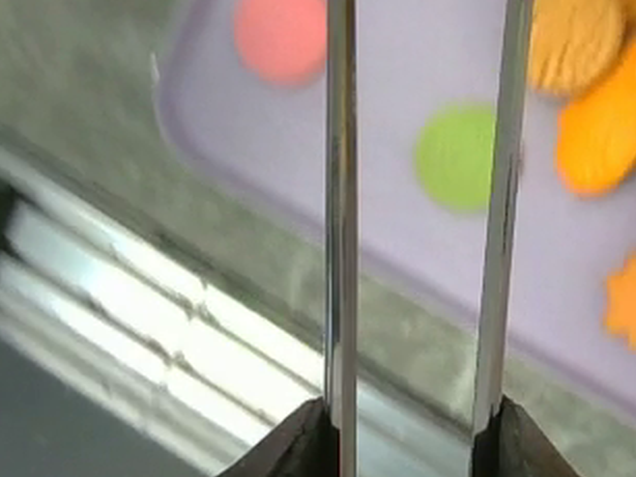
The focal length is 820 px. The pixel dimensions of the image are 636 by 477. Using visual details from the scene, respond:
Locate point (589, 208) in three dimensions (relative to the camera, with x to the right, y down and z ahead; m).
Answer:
(0.114, -0.013, 0.333)

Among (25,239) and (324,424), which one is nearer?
(324,424)

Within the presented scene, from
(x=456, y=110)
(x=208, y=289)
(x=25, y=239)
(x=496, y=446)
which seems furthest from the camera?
(x=25, y=239)

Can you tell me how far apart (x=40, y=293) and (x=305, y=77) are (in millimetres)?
182

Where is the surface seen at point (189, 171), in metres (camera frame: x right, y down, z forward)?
(-0.058, -0.030, 0.398)

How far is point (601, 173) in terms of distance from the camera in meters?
0.314

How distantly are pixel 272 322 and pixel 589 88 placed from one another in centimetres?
18.2

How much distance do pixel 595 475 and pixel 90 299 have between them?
0.861 feet

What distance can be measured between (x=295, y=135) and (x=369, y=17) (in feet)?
0.198

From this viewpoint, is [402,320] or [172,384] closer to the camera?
[402,320]

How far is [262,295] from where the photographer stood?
39.7 cm

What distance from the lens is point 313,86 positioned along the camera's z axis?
36.7 cm

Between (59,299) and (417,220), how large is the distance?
19.2 cm

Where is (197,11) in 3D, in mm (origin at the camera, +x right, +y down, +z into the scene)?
(-51, -98, 379)

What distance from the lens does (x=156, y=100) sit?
1.262 feet

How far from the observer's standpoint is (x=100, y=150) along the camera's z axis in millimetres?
413

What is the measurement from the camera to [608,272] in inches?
13.14

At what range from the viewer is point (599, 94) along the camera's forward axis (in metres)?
0.313

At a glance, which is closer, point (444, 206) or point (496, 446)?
point (496, 446)

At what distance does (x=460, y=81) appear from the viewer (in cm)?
34.5

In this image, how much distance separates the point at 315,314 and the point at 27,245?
0.154 metres

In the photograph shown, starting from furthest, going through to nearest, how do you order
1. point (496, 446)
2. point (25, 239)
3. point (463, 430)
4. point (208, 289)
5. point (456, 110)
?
point (25, 239)
point (208, 289)
point (463, 430)
point (456, 110)
point (496, 446)

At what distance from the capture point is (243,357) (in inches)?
15.89
